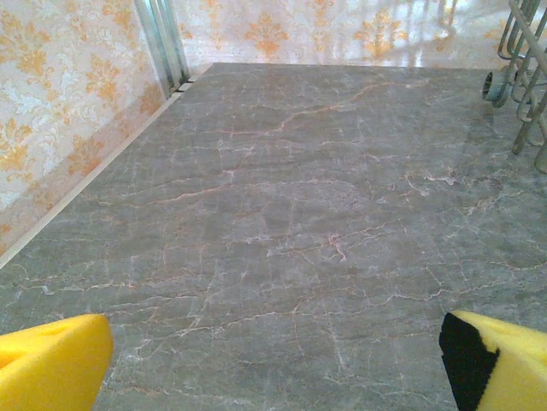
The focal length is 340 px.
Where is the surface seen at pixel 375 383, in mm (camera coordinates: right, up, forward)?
(51, -84, 159)

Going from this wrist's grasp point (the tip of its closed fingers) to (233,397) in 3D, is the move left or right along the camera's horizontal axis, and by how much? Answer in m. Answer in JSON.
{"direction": "left", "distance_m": 0.018}

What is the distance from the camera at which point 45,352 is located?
0.07 meters

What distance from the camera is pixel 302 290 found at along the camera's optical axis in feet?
0.65

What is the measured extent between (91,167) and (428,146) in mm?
364

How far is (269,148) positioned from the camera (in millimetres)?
311

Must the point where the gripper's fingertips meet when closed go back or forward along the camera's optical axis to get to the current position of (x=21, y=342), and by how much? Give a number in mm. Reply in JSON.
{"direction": "back", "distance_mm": 18}

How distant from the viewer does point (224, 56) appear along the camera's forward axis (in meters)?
0.48

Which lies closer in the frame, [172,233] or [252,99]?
[172,233]

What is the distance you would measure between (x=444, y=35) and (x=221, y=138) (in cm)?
28.1

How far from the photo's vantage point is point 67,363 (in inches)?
3.05

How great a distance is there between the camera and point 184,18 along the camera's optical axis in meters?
0.46

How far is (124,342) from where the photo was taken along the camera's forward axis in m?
0.19

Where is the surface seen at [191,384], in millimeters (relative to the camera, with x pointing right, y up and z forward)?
(-39, -89, 167)

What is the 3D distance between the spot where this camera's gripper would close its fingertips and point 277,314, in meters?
0.10

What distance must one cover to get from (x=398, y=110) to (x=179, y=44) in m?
0.33

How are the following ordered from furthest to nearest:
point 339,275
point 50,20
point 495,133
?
point 50,20, point 495,133, point 339,275

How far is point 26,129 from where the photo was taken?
316mm

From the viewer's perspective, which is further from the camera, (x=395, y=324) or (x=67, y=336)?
(x=395, y=324)

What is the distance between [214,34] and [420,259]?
405 mm

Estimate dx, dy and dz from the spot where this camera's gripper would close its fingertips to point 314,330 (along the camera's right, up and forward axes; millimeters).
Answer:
(23, -32, 87)

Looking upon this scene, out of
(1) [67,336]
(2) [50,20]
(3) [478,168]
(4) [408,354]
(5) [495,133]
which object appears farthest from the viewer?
(2) [50,20]

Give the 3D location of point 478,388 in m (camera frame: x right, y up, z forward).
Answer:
(0.049, -0.042, 0.078)

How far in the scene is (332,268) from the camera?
20.9 centimetres

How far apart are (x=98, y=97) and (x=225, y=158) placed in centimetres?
20.1

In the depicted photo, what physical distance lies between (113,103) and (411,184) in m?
0.36
